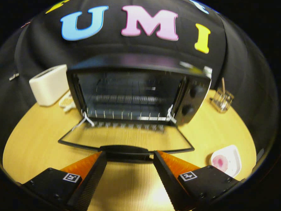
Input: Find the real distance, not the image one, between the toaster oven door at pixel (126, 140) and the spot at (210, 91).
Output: 0.719 meters
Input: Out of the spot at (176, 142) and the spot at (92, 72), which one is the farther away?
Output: the spot at (176, 142)
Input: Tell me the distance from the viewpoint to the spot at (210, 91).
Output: 0.634 meters
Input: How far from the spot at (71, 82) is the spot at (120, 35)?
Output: 0.481 meters
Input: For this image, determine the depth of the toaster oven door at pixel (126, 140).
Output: 0.259 meters
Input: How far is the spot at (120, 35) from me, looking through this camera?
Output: 0.448 meters
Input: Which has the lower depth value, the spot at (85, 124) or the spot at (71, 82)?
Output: the spot at (71, 82)
